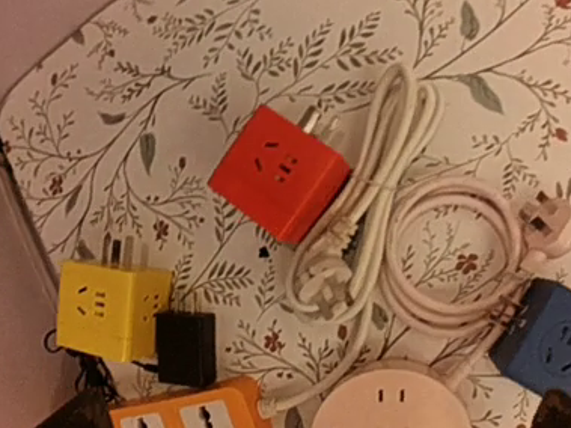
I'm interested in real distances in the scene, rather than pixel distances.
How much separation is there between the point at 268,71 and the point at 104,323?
206mm

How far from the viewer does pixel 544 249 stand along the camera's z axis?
27.9 cm

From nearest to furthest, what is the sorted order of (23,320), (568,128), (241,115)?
(568,128), (241,115), (23,320)

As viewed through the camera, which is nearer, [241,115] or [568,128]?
[568,128]

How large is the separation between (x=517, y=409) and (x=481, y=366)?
40 mm

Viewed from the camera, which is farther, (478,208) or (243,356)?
(243,356)

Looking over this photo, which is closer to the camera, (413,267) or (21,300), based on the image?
(413,267)

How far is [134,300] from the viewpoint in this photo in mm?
312

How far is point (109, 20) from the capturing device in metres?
0.40

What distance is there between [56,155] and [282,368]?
0.811ft

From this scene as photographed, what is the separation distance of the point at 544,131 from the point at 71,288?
32.9 centimetres

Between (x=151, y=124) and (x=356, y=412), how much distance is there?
0.820 feet

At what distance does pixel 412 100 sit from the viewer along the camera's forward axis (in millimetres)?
311

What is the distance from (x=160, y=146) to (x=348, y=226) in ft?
0.52

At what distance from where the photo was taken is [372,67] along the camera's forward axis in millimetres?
340

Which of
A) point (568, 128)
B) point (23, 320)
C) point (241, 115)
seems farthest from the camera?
point (23, 320)

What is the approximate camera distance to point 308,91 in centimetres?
35.0

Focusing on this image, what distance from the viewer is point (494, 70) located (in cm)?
31.9

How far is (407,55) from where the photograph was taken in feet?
1.10

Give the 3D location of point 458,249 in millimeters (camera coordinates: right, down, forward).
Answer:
(111, 24, 318)

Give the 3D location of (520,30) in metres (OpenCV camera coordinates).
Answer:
(0.164, -0.126, 0.316)

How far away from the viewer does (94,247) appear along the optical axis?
15.05 inches

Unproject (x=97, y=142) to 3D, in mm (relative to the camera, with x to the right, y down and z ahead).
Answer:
(-150, -54, 389)
